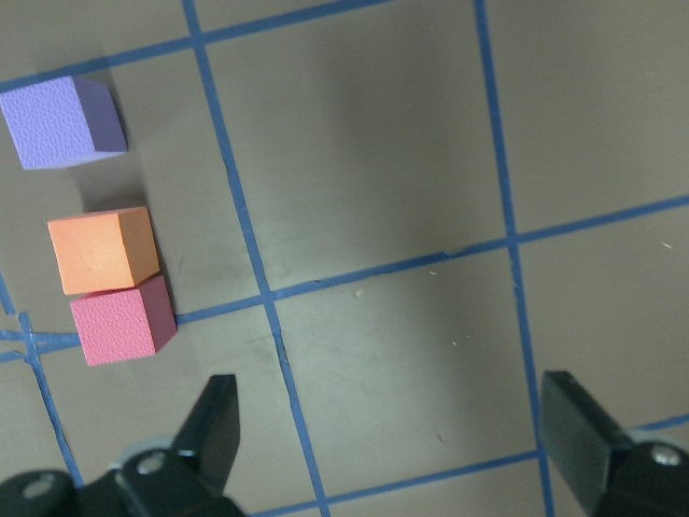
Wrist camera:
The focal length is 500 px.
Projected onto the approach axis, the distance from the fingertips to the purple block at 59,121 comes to 23.4cm.
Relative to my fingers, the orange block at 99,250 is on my left.
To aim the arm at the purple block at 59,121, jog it 23.6cm left and 9.3cm up.
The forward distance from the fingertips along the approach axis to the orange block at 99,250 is 24.6cm.
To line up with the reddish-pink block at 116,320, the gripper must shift left.
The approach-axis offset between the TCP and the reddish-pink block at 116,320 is 24.8cm.
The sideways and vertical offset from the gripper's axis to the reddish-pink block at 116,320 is 21.5cm left and 6.8cm down.
